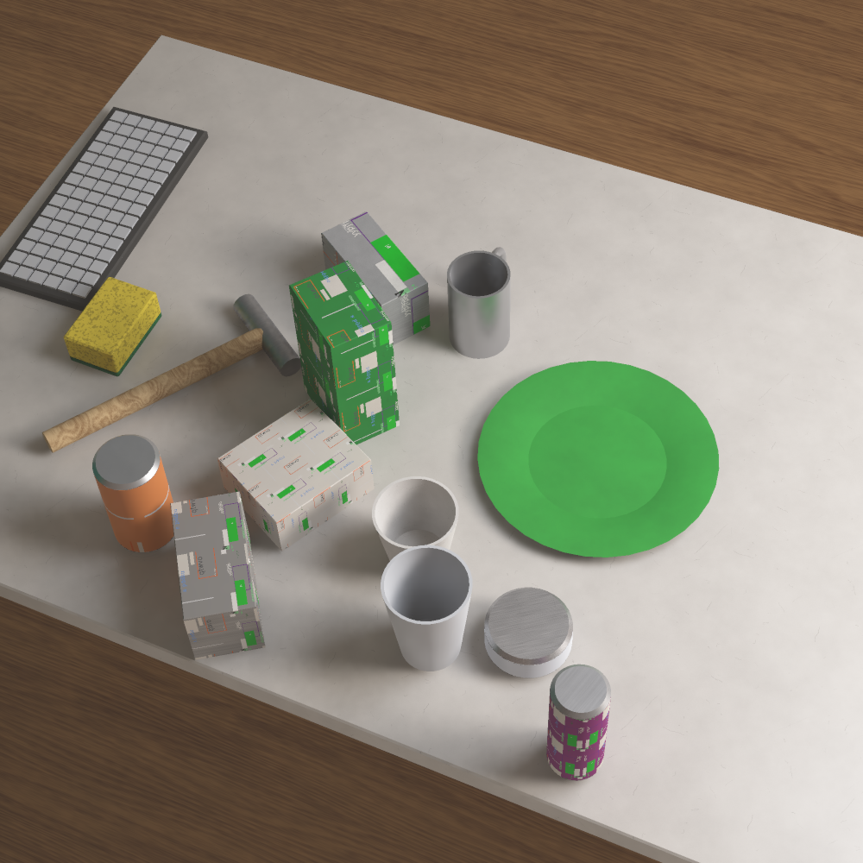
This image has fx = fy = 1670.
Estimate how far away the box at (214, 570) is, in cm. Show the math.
Physical size ≈ 15.4 cm
Endpoints: (204, 497), (227, 653)
Apparent size = √((227 − 204)² + (653 − 497)²) = 158 px
Depth = focal length × physical size / apparent size = 1670 × 15.4 / 158 = 162.8 cm
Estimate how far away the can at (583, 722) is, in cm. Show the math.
Physical size ≈ 5.1 cm
Endpoints: (548, 720), (607, 724)
Apparent size = √((607 − 548)² + (724 − 720)²) = 59 px
Depth = focal length × physical size / apparent size = 1670 × 5.1 / 59 = 144.4 cm
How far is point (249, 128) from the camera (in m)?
2.056
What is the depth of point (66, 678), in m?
2.564
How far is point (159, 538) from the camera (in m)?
1.680
